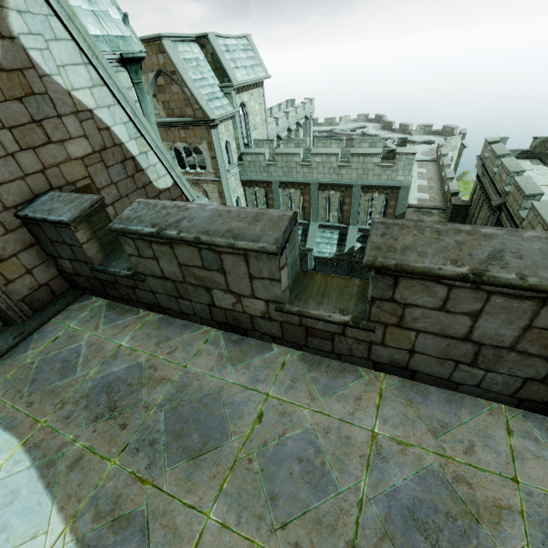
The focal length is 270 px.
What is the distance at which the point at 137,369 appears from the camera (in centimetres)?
372

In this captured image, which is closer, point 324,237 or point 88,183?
point 88,183

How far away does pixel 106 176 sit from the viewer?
5.58 metres

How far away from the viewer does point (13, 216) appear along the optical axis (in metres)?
4.28

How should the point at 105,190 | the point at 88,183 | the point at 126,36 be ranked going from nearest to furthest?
the point at 88,183, the point at 105,190, the point at 126,36

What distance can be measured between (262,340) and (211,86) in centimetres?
2083

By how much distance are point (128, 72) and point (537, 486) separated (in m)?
9.48

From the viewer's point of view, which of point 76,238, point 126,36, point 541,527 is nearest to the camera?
point 541,527

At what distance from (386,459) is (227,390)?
184 cm

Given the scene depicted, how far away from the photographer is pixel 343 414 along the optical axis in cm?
300

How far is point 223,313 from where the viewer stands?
151 inches

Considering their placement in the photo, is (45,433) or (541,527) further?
(45,433)

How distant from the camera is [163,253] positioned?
3504 millimetres

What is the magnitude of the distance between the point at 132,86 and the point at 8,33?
283 centimetres

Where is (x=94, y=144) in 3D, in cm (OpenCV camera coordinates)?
(-344, -249, 526)

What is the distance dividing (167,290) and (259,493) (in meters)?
2.73

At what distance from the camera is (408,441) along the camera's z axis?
274cm

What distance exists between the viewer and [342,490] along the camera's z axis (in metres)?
2.48

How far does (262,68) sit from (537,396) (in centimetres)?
2768

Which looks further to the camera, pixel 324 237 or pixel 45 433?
pixel 324 237

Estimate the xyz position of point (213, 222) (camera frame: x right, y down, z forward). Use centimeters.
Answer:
(-71, -61, 324)

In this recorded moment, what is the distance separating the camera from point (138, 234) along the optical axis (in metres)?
3.41

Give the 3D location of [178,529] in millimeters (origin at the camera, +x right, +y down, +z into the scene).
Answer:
(-830, 2221, 2381)
